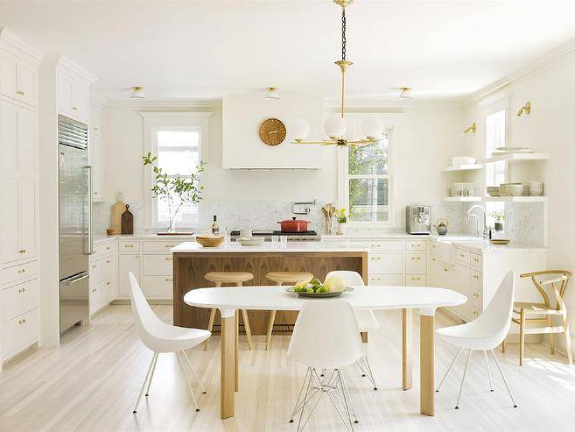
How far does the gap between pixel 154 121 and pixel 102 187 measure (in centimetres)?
115

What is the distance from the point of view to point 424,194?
7.77 metres

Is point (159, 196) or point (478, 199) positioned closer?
point (478, 199)

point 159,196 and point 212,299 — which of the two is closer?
point 212,299

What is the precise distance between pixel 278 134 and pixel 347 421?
4.50 meters

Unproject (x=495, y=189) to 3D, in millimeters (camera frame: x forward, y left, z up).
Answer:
(5678, -2157, 272)

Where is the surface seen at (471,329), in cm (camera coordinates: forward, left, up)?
(388, -130, -80)

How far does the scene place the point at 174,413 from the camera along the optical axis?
11.6 feet

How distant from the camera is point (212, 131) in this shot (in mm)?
7724

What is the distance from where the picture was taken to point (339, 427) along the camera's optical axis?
329cm

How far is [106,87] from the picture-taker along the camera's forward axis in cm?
668

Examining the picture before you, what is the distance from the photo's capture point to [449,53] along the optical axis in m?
5.07

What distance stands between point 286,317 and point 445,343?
1541 millimetres

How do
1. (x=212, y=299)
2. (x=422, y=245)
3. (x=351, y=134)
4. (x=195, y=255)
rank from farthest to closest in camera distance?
1. (x=422, y=245)
2. (x=195, y=255)
3. (x=351, y=134)
4. (x=212, y=299)

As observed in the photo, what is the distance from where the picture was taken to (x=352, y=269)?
17.8ft

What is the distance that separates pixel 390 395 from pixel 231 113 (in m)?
4.48

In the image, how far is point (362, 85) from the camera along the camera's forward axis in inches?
257

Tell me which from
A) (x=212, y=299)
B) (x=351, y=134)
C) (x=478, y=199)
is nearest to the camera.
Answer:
(x=212, y=299)

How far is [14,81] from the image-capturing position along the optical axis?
183 inches

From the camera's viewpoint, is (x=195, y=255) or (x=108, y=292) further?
(x=108, y=292)

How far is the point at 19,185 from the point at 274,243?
7.60 ft

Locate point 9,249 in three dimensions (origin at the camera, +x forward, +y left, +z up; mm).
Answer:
(4555, 2287, -273)

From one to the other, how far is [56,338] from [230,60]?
10.3ft
